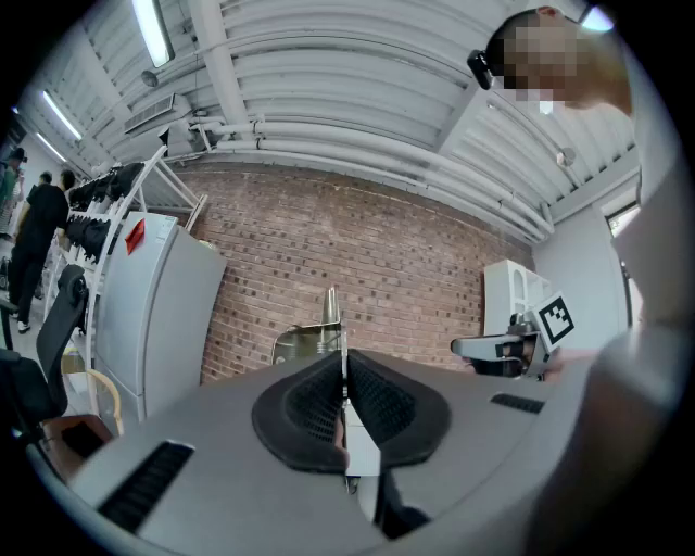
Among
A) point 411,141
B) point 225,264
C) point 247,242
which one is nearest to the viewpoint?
point 225,264

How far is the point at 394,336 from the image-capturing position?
1.101m

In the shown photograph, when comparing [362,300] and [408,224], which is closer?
[362,300]

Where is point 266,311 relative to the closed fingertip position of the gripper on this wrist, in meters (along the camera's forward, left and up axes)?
(0.931, 0.552, -0.195)

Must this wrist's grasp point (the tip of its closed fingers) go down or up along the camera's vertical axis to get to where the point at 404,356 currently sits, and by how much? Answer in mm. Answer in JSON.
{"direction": "down", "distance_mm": 537}

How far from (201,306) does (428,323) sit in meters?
1.577

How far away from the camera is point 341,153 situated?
1.144 m

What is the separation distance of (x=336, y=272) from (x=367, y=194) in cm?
78.3

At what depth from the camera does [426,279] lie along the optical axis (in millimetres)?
1244

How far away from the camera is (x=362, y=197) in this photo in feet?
4.506

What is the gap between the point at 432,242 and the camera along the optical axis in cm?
135.0

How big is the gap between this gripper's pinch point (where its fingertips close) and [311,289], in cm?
103.9

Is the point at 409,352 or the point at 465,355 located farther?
the point at 409,352

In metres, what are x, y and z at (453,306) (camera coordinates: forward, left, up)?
(1.216, -0.896, -0.268)

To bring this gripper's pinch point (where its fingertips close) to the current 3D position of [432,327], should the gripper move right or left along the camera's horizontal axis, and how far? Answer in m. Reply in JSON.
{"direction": "right", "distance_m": 0.660}

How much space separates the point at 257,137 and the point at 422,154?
4.592ft

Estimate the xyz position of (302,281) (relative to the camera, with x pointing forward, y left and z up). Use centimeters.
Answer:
(112.2, 30.7, -4.9)

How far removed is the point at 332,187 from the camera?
1364 millimetres

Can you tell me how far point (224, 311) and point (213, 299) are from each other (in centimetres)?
12.2

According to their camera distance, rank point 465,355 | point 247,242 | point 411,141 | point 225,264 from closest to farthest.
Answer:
point 465,355, point 225,264, point 247,242, point 411,141

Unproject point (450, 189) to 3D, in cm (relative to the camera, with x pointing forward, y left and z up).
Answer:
(130.3, -98.7, 81.3)

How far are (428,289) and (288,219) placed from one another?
1.248 m

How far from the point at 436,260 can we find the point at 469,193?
78.1 centimetres

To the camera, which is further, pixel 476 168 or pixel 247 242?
pixel 476 168

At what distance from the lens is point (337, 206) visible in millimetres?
1314

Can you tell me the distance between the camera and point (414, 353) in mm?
1083

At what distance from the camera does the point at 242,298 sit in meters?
1.040
